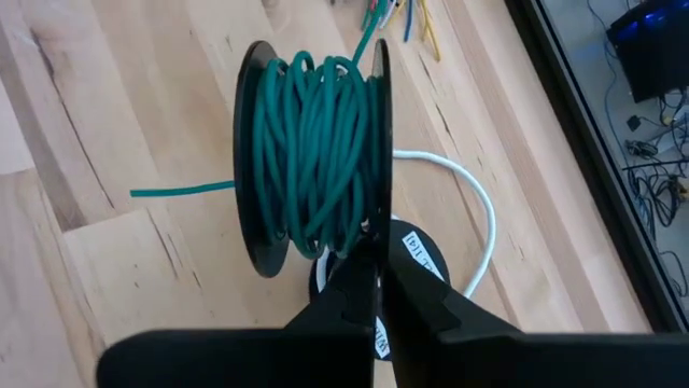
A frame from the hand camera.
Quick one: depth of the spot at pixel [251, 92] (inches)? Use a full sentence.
The range from the camera to the spot at pixel [251, 92] is 3.6in.

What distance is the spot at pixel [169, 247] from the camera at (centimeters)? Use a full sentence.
The z-distance from the camera to the spot at pixel [169, 247] is 16.5cm.

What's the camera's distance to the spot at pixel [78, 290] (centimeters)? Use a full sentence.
From where the picture was taken, the spot at pixel [78, 290] is about 14.7cm away.

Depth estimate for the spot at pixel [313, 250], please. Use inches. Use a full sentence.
In camera coordinates, the spot at pixel [313, 250] has a depth of 3.8in.

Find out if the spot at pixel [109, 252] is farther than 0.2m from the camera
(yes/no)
no

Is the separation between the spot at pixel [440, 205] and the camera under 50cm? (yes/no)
yes

